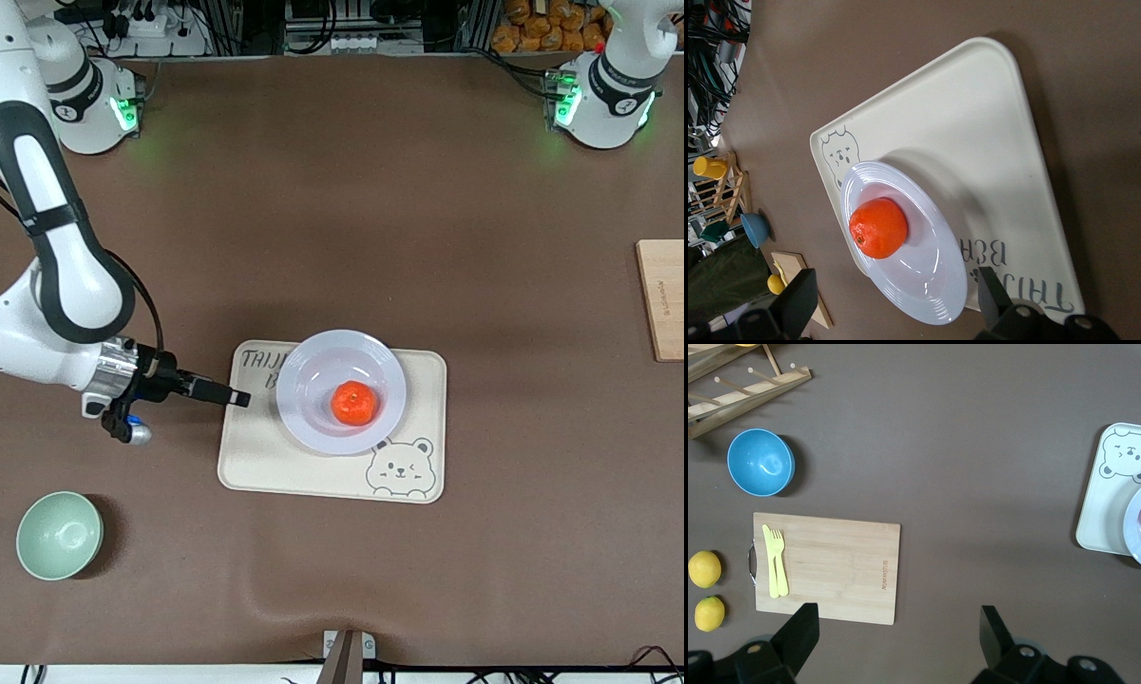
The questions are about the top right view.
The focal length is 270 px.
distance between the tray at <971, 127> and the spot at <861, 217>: 172 mm.
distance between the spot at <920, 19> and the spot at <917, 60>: 36 mm.
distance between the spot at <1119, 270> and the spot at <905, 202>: 226 mm.
